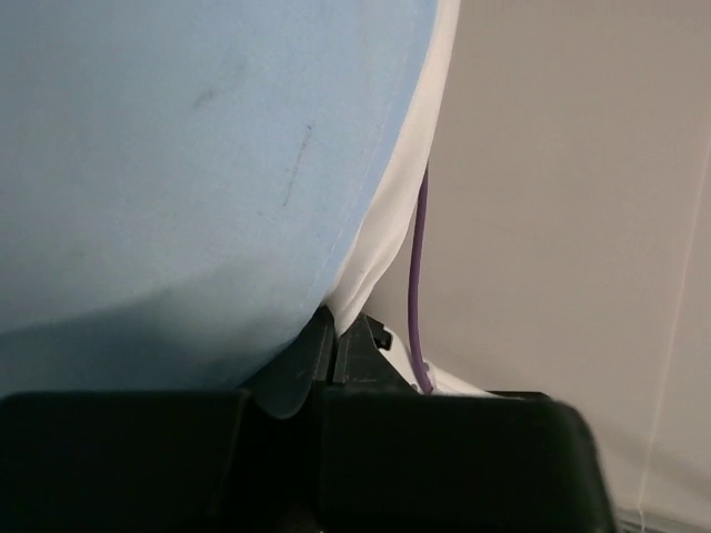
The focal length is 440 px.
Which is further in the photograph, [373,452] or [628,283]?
[628,283]

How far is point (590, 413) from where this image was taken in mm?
823

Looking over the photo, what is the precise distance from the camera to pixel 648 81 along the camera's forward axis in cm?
66.3

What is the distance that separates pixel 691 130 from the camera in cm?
65.5

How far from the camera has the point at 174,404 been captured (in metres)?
0.035

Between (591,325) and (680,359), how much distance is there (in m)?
0.146

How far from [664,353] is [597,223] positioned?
0.833ft

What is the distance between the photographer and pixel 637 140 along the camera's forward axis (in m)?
0.687

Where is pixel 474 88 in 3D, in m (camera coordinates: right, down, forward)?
(0.211, -0.322, 0.767)

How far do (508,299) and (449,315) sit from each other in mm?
123

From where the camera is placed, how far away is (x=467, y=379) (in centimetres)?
91.3

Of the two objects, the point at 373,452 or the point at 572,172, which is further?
the point at 572,172

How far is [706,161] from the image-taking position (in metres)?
0.656

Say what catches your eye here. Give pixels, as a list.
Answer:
- blue pillowcase [167, 167]

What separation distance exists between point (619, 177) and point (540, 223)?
141mm

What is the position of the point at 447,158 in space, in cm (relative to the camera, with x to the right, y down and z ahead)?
(17.2, -21.1, 81.7)

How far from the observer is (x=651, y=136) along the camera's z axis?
26.67 inches
